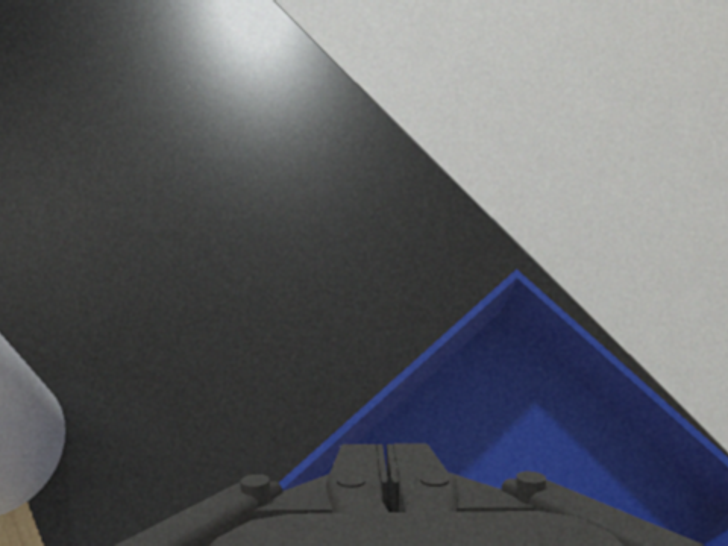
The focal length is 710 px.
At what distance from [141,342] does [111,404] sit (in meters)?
0.028

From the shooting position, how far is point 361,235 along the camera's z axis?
310 millimetres

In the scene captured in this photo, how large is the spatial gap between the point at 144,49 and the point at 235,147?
0.079 metres

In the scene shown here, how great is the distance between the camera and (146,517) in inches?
10.29

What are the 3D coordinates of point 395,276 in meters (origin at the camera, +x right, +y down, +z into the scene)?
(0.013, 0.002, 0.302)

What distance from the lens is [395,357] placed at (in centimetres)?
28.7

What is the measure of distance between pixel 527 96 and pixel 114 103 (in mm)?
977

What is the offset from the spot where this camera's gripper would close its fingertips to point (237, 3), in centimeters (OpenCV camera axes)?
(-7.0, -17.9, 23.2)

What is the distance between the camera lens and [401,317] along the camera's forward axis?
0.294m

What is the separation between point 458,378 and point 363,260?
0.214 ft

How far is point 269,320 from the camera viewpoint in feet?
0.964

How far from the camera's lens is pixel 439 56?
1.246 meters

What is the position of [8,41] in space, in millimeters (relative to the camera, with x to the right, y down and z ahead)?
(-183, -119, 359)

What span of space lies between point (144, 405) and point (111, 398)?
0.56 inches

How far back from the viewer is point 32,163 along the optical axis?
1.075 feet

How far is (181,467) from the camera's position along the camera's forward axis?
0.269 m

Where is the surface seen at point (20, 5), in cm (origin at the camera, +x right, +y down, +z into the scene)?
(-18.1, -14.1, 36.9)

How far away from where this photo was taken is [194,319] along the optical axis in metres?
0.294

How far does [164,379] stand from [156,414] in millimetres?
14
